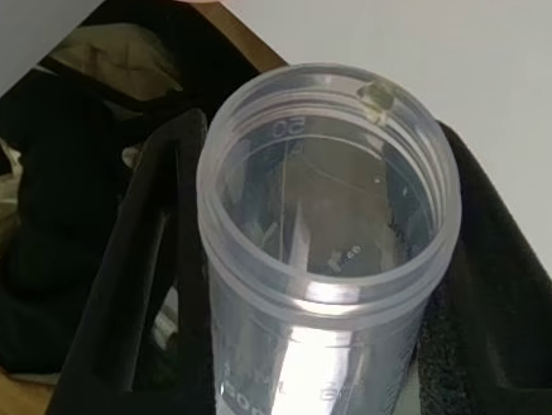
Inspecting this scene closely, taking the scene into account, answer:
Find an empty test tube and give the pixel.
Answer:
[326,249]

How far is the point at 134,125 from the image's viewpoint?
1018 millimetres

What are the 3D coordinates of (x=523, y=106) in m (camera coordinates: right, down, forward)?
(0.095, -0.039, 0.316)

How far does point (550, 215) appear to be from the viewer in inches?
14.06

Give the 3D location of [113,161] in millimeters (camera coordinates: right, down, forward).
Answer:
(-199, -57, 986)

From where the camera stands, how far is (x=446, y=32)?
0.314 metres

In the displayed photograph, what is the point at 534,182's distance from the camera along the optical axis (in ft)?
1.138

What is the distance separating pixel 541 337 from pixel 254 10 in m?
0.325

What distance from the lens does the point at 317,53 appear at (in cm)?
38.4

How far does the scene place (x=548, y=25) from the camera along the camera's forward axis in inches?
10.94

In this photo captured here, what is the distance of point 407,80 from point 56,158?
2.247 feet

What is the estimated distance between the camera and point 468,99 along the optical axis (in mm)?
335

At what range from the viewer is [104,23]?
1.107 m

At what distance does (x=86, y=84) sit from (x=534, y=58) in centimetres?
77.8
